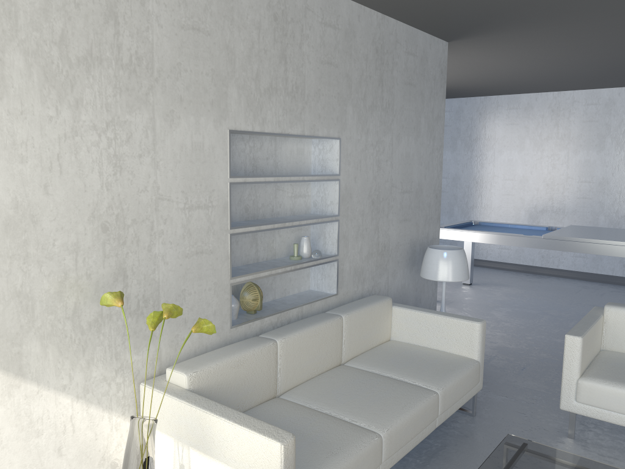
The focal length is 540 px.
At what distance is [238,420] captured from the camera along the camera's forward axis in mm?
1962

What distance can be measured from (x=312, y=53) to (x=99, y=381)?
2020 millimetres

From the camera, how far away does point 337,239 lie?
3402 mm

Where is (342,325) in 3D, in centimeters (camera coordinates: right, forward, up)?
(17, 311, -52)

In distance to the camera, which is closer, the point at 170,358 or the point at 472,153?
the point at 170,358

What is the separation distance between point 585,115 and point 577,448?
5362mm

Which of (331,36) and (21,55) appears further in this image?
(331,36)

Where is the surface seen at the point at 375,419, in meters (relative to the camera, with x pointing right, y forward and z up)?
(0.28, 2.45, -0.84)

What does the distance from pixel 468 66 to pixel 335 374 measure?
381cm

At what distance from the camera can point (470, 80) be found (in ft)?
21.0

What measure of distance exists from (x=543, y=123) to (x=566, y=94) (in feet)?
1.47

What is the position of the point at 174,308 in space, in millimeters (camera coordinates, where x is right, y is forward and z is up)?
(-515, 2026, -275)

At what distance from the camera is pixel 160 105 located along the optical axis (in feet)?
7.48

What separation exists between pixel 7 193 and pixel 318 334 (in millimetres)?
1662

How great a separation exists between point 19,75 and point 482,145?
7.05m

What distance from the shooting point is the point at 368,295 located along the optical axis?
3765mm

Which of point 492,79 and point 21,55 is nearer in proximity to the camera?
point 21,55

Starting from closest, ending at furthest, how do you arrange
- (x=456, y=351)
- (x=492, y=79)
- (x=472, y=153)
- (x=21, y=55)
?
(x=21, y=55)
(x=456, y=351)
(x=492, y=79)
(x=472, y=153)

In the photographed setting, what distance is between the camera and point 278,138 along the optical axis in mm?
3200

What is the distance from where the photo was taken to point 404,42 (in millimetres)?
3842

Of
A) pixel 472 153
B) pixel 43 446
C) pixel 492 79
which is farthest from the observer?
pixel 472 153

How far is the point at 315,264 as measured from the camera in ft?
10.6

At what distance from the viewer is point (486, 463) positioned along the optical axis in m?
2.44
